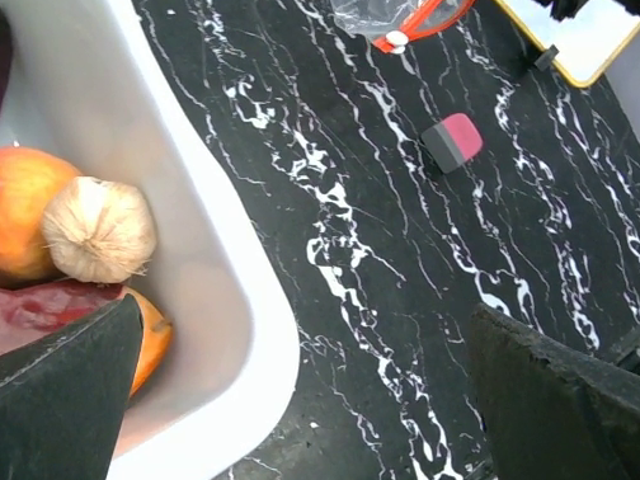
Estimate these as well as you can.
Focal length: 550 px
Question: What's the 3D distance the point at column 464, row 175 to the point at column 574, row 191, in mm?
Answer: The distance is about 166 millimeters.

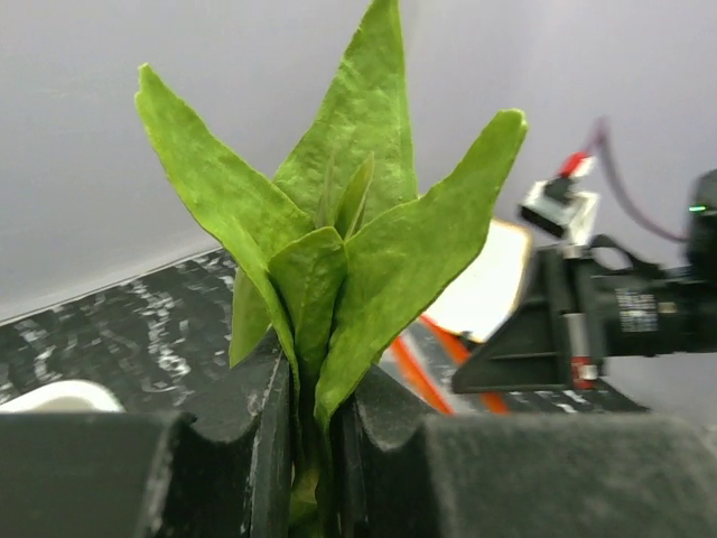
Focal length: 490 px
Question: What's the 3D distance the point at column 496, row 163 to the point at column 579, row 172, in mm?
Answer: The distance is about 346 millimeters.

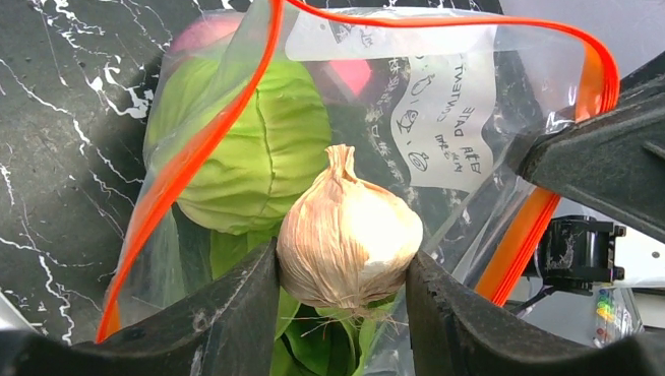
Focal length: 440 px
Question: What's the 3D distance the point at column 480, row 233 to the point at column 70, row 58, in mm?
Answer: The distance is about 287 millimeters.

